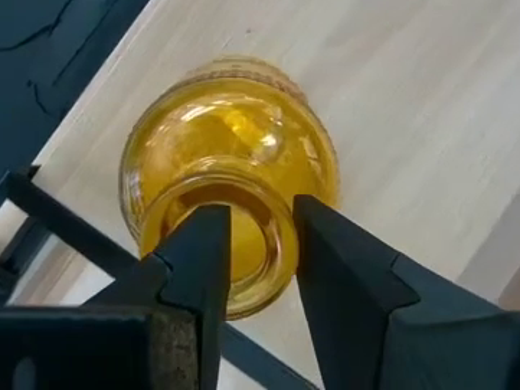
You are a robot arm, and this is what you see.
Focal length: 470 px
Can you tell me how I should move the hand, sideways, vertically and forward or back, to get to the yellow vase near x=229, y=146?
Travel 0.9cm left, 1.4cm up and 1.0cm forward.
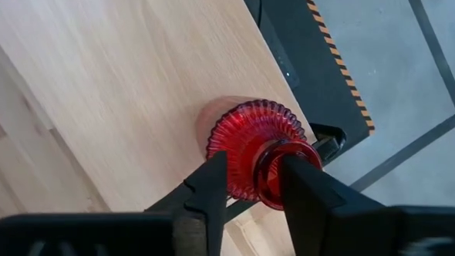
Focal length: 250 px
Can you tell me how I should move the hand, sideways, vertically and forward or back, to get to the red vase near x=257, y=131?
Travel 0.4cm right, 0.3cm up and 2.4cm forward.
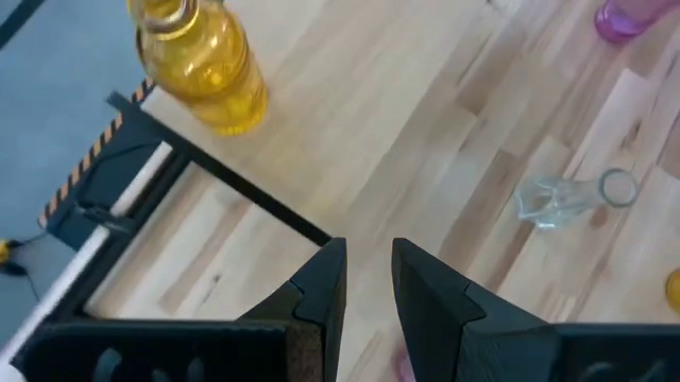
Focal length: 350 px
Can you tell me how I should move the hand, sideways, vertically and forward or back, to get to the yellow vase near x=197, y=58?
Travel 9.3cm left, 6.1cm up and 11.3cm forward.
